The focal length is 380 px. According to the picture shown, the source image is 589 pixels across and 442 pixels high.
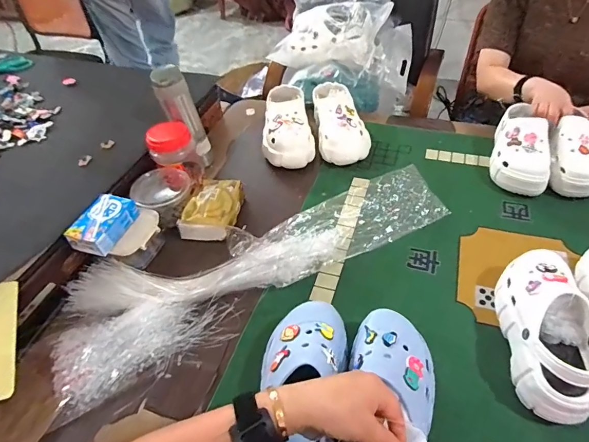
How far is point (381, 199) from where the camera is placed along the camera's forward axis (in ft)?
2.526

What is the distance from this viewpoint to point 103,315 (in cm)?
65.4

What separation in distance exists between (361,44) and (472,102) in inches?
15.82

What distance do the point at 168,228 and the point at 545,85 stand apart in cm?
87.8

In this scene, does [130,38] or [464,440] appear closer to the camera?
[464,440]

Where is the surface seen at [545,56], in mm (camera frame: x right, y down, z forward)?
(664, -435, 968)

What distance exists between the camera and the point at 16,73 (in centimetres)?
110.6

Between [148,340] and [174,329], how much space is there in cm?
4.0

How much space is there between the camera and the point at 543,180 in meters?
0.744

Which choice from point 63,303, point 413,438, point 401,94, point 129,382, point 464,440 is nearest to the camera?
point 413,438

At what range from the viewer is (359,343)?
510mm

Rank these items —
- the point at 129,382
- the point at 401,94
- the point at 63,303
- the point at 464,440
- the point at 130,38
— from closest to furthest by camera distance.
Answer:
the point at 464,440 → the point at 129,382 → the point at 63,303 → the point at 401,94 → the point at 130,38

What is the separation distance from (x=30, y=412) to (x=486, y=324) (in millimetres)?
682

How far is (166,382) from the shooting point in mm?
581

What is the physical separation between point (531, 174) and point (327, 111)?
1.518ft

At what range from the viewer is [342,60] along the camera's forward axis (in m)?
1.119

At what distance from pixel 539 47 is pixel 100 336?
1.194 meters

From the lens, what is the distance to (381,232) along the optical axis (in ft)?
2.376

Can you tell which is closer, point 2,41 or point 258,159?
point 258,159

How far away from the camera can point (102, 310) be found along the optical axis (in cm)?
67.2

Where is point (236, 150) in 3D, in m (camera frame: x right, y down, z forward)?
(-0.145, -0.180, 0.993)

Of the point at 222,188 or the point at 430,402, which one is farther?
the point at 222,188

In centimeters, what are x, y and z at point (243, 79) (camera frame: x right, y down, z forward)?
(-24.4, -69.6, 191.7)
